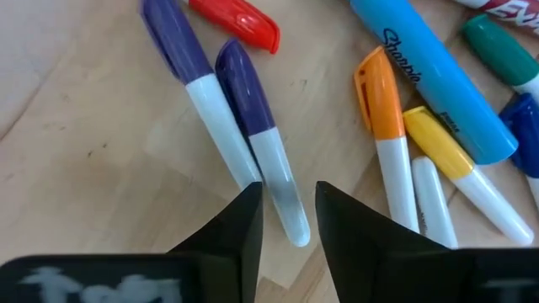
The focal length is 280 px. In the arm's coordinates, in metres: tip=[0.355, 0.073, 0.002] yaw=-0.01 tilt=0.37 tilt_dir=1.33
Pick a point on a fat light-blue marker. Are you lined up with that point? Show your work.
Fat light-blue marker: pixel (434, 82)
Where the gripper would land: (294, 196)
Error right in the image ≈ 0.057 m
Error up in the image ≈ 0.046 m
Image right, in the arm's axes = (cos(yaw), sin(yaw)) = (cos(-0.01), sin(-0.01)) = (1.000, -0.010)
Image up, in the arm's axes = (-sin(yaw), cos(yaw)) = (0.010, 1.000)
Move = error right * image right + error up * image up = 0.057 * (1.000, -0.010) + 0.046 * (0.010, 1.000) = (0.057, 0.045) m
Target = tip + move = (0.355, 0.073) + (0.057, 0.045) = (0.412, 0.118) m
Distance to move = sqrt(0.057^2 + 0.045^2) = 0.073 m
Lined up (within 0.02 m)? 0.073 >= 0.02, so no
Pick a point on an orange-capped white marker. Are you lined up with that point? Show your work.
Orange-capped white marker: pixel (386, 133)
Where the gripper would land: (294, 196)
Error right in the image ≈ 0.039 m
Error up in the image ≈ 0.025 m
Image right, in the arm's axes = (cos(yaw), sin(yaw)) = (cos(-0.01), sin(-0.01)) = (1.000, -0.010)
Image up, in the arm's axes = (-sin(yaw), cos(yaw)) = (0.010, 1.000)
Move = error right * image right + error up * image up = 0.039 * (1.000, -0.010) + 0.025 * (0.010, 1.000) = (0.039, 0.025) m
Target = tip + move = (0.355, 0.073) + (0.039, 0.025) = (0.394, 0.098) m
Distance to move = sqrt(0.039^2 + 0.025^2) = 0.046 m
Lined up (within 0.02 m)? 0.046 >= 0.02, so no
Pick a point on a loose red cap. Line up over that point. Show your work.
Loose red cap: pixel (235, 22)
Where the gripper would land: (294, 196)
Error right in the image ≈ -0.024 m
Error up in the image ≈ 0.069 m
Image right, in the arm's axes = (cos(yaw), sin(yaw)) = (cos(-0.01), sin(-0.01)) = (1.000, -0.010)
Image up, in the arm's axes = (-sin(yaw), cos(yaw)) = (0.010, 1.000)
Move = error right * image right + error up * image up = -0.024 * (1.000, -0.010) + 0.069 * (0.010, 1.000) = (-0.023, 0.069) m
Target = tip + move = (0.355, 0.073) + (-0.023, 0.069) = (0.332, 0.142) m
Distance to move = sqrt((-0.023)^2 + 0.069^2) = 0.073 m
Lined up before the move (within 0.02 m)? 0.073 >= 0.02, so no
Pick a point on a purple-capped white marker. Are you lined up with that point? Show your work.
Purple-capped white marker: pixel (259, 139)
Where the gripper would land: (294, 196)
Error right in the image ≈ -0.014 m
Error up in the image ≈ 0.023 m
Image right, in the arm's axes = (cos(yaw), sin(yaw)) = (cos(-0.01), sin(-0.01)) = (1.000, -0.010)
Image up, in the arm's axes = (-sin(yaw), cos(yaw)) = (0.010, 1.000)
Move = error right * image right + error up * image up = -0.014 * (1.000, -0.010) + 0.023 * (0.010, 1.000) = (-0.014, 0.023) m
Target = tip + move = (0.355, 0.073) + (-0.014, 0.023) = (0.341, 0.096) m
Distance to move = sqrt((-0.014)^2 + 0.023^2) = 0.027 m
Lined up (within 0.02 m)? 0.027 >= 0.02, so no
